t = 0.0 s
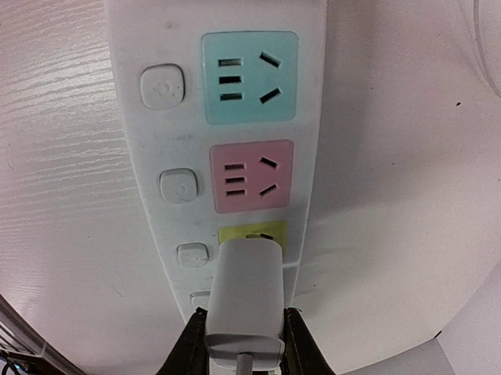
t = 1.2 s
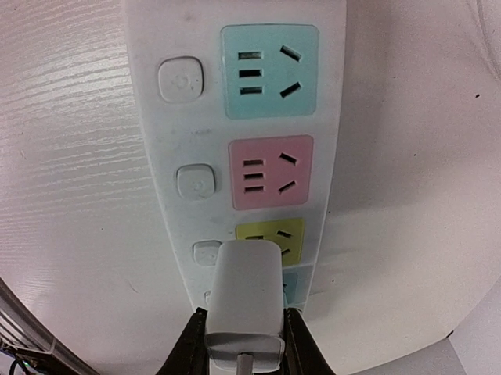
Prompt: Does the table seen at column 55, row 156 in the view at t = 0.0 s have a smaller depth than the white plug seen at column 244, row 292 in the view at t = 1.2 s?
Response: No

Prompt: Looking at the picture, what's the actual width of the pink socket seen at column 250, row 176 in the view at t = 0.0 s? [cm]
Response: 3.3

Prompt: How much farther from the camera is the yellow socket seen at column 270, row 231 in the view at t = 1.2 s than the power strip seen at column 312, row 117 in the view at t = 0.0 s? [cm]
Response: 2.6

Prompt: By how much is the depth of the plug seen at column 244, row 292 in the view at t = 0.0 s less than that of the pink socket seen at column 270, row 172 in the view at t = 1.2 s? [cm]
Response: 2.3

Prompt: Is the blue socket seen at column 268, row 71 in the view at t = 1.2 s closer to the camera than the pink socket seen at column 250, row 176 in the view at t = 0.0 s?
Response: Yes

